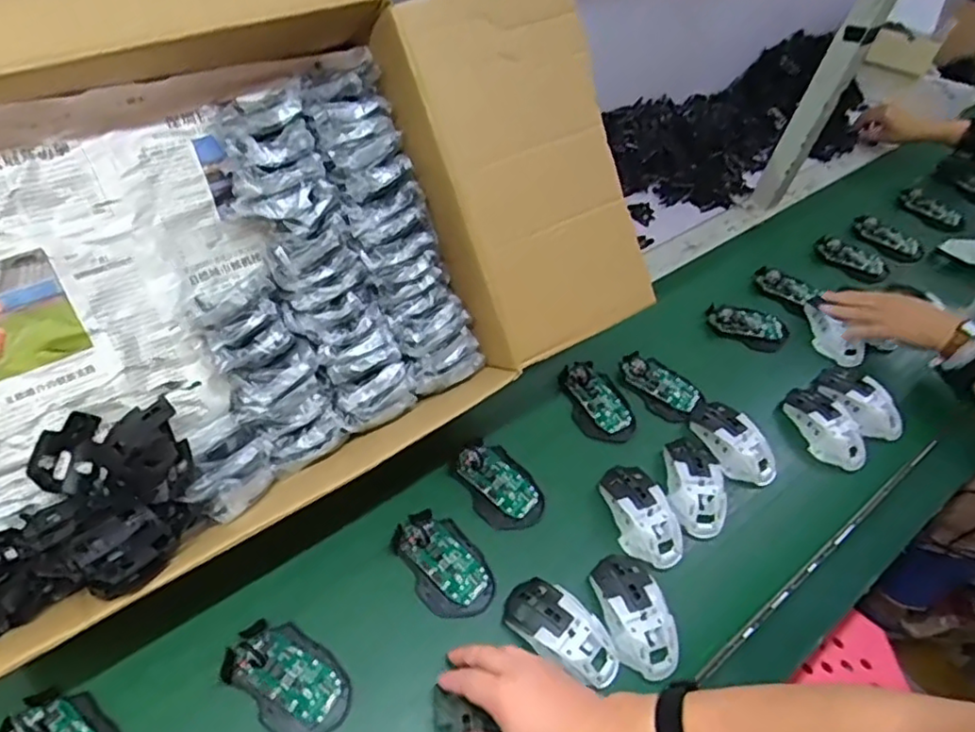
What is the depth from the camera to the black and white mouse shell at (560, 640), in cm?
60.5
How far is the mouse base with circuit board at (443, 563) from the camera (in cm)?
64.4
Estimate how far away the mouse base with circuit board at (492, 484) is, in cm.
70.3
